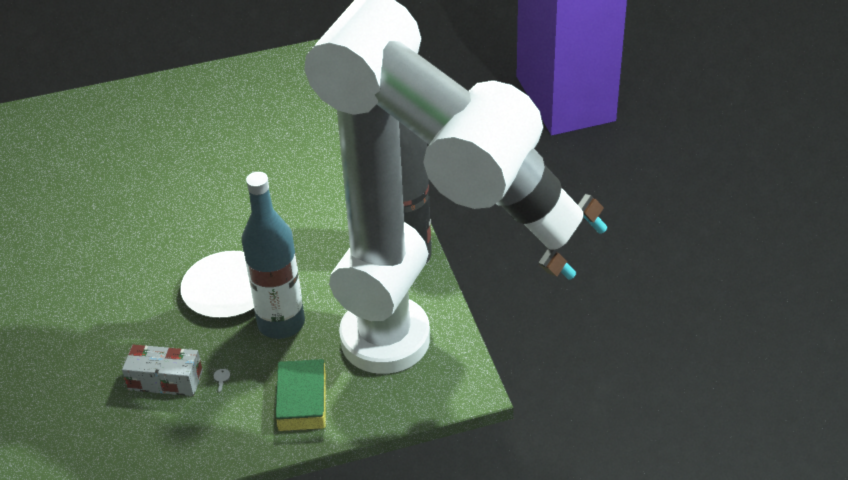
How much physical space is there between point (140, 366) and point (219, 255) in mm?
277

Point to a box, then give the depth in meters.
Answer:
(162,370), 1.889 meters

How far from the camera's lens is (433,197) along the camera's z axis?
3.213 metres

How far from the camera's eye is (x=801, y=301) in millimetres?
2913

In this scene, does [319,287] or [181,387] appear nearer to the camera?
[181,387]

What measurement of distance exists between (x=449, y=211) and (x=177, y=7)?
4.095 ft

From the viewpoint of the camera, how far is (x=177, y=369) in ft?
6.200

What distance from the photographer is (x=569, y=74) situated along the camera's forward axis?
3241mm

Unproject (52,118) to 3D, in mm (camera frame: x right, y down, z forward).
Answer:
(-706, -231, 2413)

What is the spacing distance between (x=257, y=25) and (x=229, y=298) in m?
1.892

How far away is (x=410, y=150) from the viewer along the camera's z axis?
1.924 meters

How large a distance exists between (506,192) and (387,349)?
0.483 metres

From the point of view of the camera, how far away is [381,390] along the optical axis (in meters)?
1.910

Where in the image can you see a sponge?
(301,395)

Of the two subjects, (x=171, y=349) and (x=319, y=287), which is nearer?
(x=171, y=349)

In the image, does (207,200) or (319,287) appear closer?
(319,287)

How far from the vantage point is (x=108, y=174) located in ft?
7.512

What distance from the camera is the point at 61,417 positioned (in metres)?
1.895

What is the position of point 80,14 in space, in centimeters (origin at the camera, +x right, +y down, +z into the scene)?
(-104.5, -68.6, 386.2)
